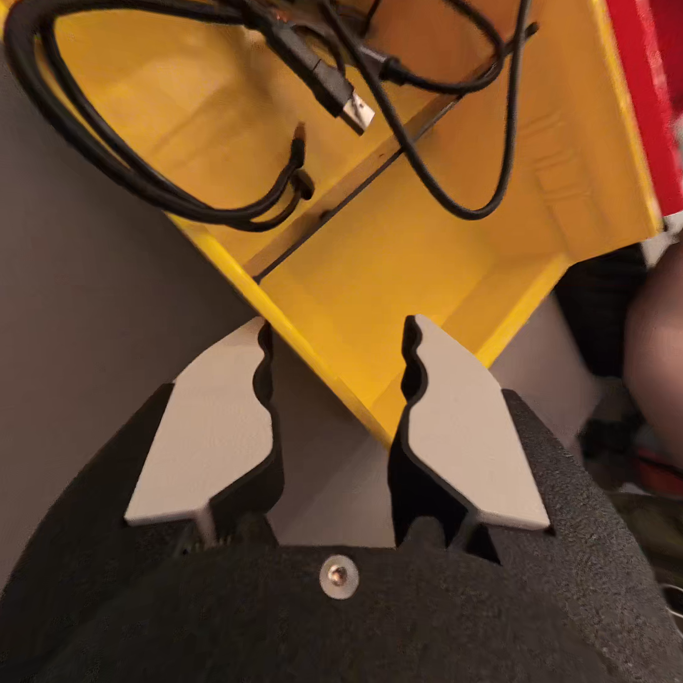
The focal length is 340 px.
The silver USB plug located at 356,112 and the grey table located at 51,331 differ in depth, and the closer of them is the silver USB plug.
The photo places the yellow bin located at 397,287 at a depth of twenty-five centimetres.
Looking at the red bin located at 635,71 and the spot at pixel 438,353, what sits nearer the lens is the spot at pixel 438,353.
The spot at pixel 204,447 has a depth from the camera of seven centimetres.
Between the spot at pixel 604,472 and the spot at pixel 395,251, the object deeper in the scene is the spot at pixel 604,472.
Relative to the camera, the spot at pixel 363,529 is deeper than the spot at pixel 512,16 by nine centimetres.
